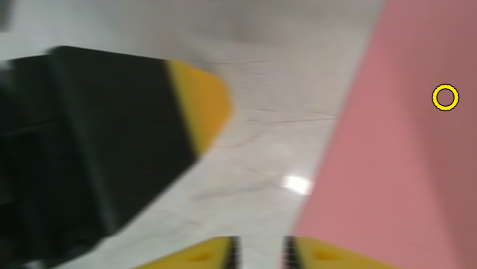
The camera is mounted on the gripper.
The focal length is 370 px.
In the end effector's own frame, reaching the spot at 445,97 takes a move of 3 inches right, 0 inches up and 3 inches forward.
